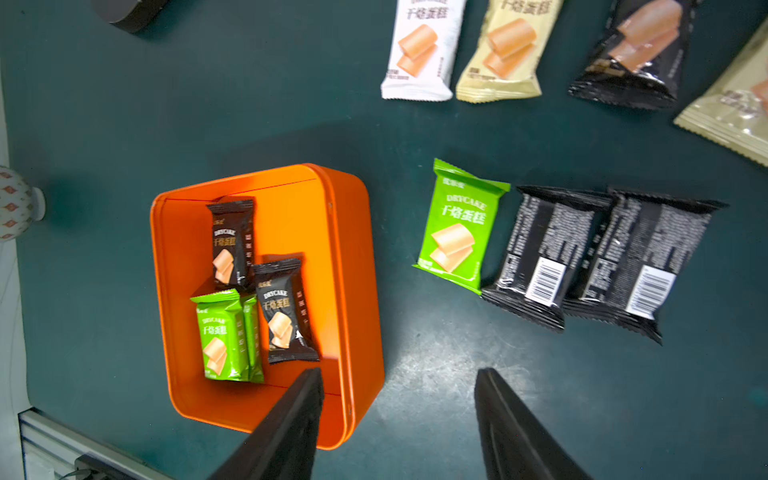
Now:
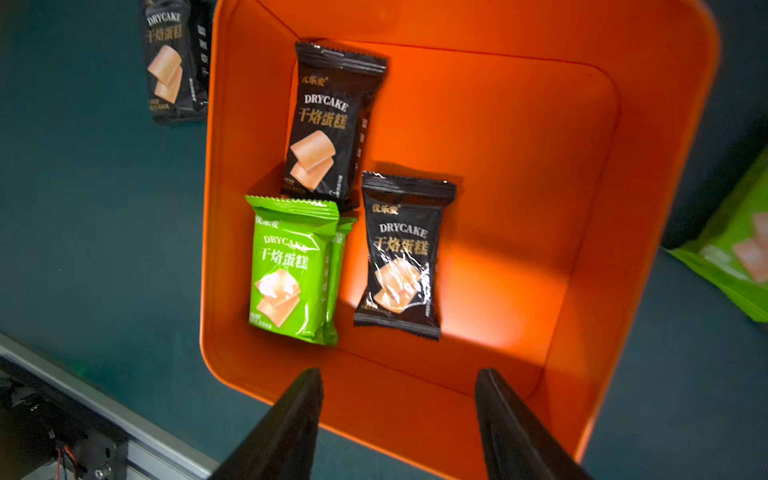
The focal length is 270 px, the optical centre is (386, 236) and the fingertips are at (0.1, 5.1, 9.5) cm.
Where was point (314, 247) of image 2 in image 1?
[227, 319]
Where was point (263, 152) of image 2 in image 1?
[198, 269]
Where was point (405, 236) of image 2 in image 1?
[277, 298]
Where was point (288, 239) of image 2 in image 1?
[214, 317]
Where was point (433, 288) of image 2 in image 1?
[303, 326]
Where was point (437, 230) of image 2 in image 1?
[292, 289]
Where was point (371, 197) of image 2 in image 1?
[258, 279]
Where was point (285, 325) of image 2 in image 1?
[223, 373]
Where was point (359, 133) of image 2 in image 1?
[245, 244]
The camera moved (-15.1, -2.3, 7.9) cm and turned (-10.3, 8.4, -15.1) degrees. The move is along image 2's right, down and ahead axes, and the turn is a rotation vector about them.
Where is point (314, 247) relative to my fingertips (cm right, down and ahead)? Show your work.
Same point in image 1: (227, 319)
Lens distortion: small
Without the rotation = (227, 319) rotated by (10.3, -8.4, 15.1) degrees = (162, 222)
Parallax in x = 162 - 314 = -152 px
Pixels from centre = 162 - 386 = -224 px
Depth = (focal length · move right - pixels from centre · move ahead) / parallax = (270 · (-15.1) - (-224) · 7.9) / (-152) = (-4077 - (-1769.6)) / (-152) = -2307.4 / (-152) = 15.2 cm
Right of the camera = (x - centre x) · depth / focal length = (314 - 386) · 15.2 / 270 = -4.1 cm
Down from the camera = (y - centre y) · depth / focal length = (247 - 236) · 15.2 / 270 = 0.6 cm
Offset = (right, down, depth) - fingertips = (-4.1, 0.6, 15.2) - (0.1, 5.1, 9.5) = (-4.2, -4.5, 5.7) cm
Between the fingers? no
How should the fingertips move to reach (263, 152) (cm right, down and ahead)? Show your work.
Same point in image 1: (198, 269)
Lens distortion: small
Without the rotation = (198, 269) rotated by (10.3, -8.4, 15.1) degrees = (134, 159)
Parallax in x = 134 - 263 = -129 px
Pixels from centre = 134 - 386 = -252 px
Depth = (focal length · move right - pixels from centre · move ahead) / parallax = (270 · (-15.1) - (-252) · 7.9) / (-129) = (-4077 - (-1990.8)) / (-129) = -2086.2 / (-129) = 16.2 cm
Right of the camera ≈ -7.4 cm
Down from the camera ≈ -4.7 cm
Offset = (right, down, depth) - fingertips = (-7.4, -4.7, 16.2) - (0.1, 5.1, 9.5) = (-7.5, -9.8, 6.7) cm
Between the fingers? no
